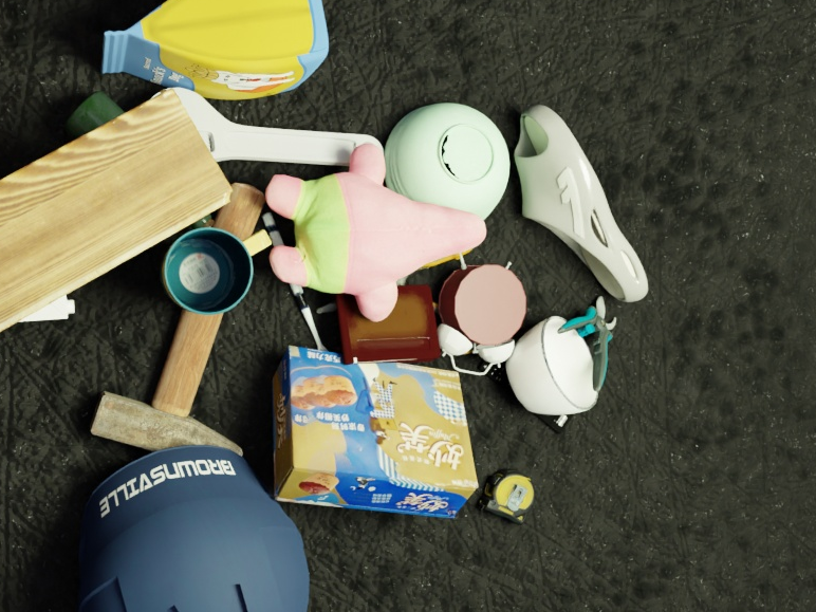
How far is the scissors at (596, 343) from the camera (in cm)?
115.4
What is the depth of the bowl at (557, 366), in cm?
113.7
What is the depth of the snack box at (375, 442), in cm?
104.3
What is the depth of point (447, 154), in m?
1.05
